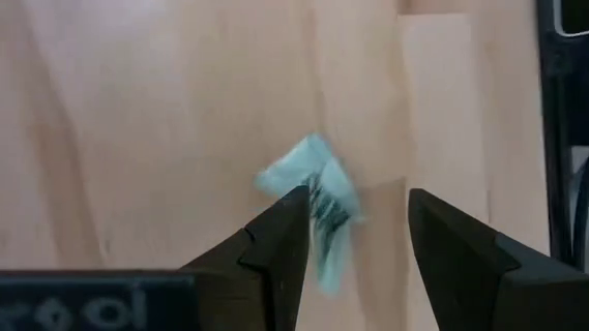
[request] The dark frame rail seen at (560, 176), left of the hand or right of it?
[reply] right
[request] If the end effector travels 19 cm straight along where it's pointed, does it stop short of the dark frame rail seen at (560, 176)? Yes or no?
[reply] no
